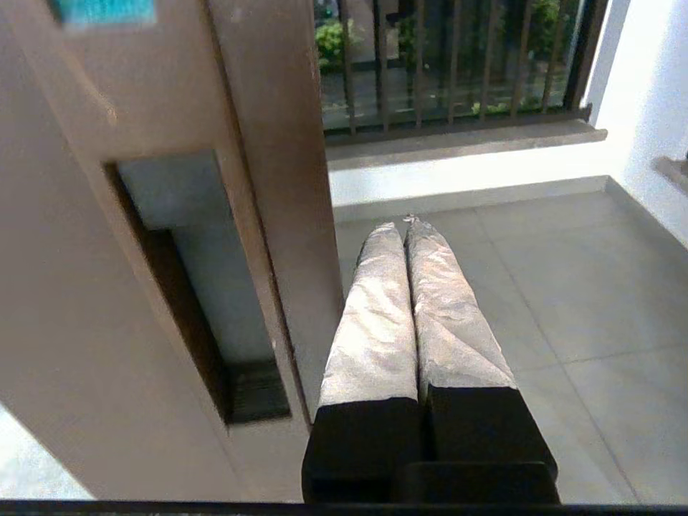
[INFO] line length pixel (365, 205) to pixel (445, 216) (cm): 34
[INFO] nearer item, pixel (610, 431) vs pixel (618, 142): pixel (610, 431)
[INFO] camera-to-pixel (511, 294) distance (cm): 159
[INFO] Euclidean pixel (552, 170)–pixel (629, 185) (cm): 31
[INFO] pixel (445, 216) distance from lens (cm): 191
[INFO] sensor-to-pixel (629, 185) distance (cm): 189
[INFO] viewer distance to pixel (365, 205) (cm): 201
